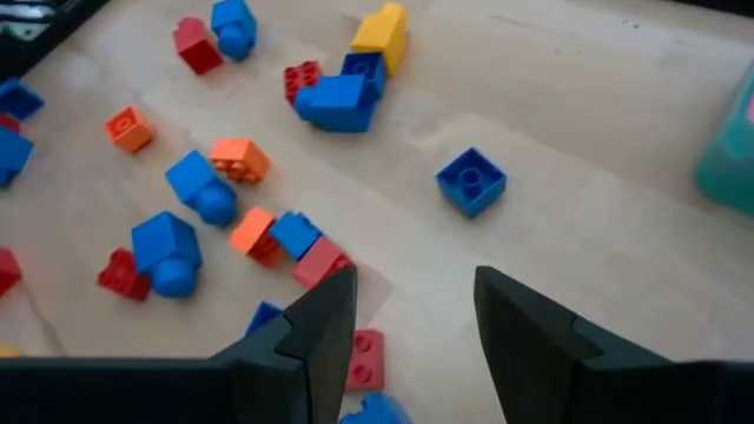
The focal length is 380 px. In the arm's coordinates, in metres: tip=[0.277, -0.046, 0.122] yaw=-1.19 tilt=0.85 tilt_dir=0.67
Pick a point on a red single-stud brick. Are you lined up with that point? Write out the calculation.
Red single-stud brick: at (365, 378)
Spot straight below the gripper: (465, 338)
Gap right in the image ≈ -0.053 m
Gap up in the image ≈ -0.022 m
Image right, in the arm's axes = (cos(yaw), sin(yaw)) = (cos(-1.19), sin(-1.19)) = (0.372, -0.928)
Image up, in the arm's axes = (-sin(yaw), cos(yaw)) = (0.928, 0.372)
Move = gap right × image right + gap up × image up = -0.053 × (0.372, -0.928) + (-0.022) × (0.928, 0.372) = (-0.040, 0.041) m
Goal = tip + move = (0.277, -0.046) + (-0.040, 0.041) = (0.237, -0.005) m
Distance to move = √((-0.040)² + 0.041²) = 0.057 m
Lined up (within 0.02 m)? 0.057 ≥ 0.02, so no
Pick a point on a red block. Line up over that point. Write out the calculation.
Red block: at (194, 47)
Spot straight below the gripper: (465, 338)
Gap right in the image ≈ -0.228 m
Gap up in the image ≈ 0.272 m
Image right, in the arm's axes = (cos(yaw), sin(yaw)) = (cos(-1.19), sin(-1.19)) = (0.372, -0.928)
Image up, in the arm's axes = (-sin(yaw), cos(yaw)) = (0.928, 0.372)
Move = gap right × image right + gap up × image up = -0.228 × (0.372, -0.928) + 0.272 × (0.928, 0.372) = (0.168, 0.313) m
Goal = tip + move = (0.277, -0.046) + (0.168, 0.313) = (0.445, 0.267) m
Distance to move = √(0.168² + 0.313²) = 0.355 m
Lined up to begin with (within 0.02 m)? 0.355 ≥ 0.02, so no
